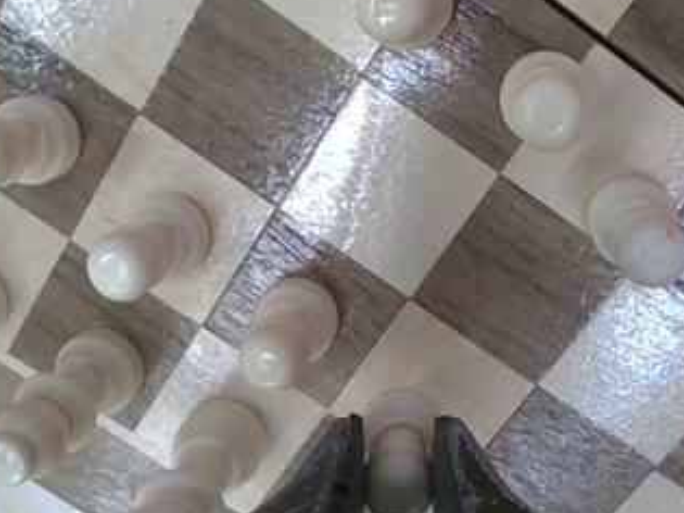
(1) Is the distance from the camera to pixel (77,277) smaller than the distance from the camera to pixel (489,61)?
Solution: No
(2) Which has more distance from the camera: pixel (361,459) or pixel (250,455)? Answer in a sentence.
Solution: As for pixel (250,455) and pixel (361,459), the farther away is pixel (250,455).
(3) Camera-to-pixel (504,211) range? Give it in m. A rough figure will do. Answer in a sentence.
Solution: From where the picture was taken, pixel (504,211) is about 0.16 metres away.
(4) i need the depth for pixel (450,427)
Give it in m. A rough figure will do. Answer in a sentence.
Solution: Pixel (450,427) is at a depth of 0.13 metres.
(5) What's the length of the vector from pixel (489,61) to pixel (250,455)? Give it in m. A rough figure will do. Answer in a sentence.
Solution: The real-world distance between pixel (489,61) and pixel (250,455) is approximately 0.09 metres.
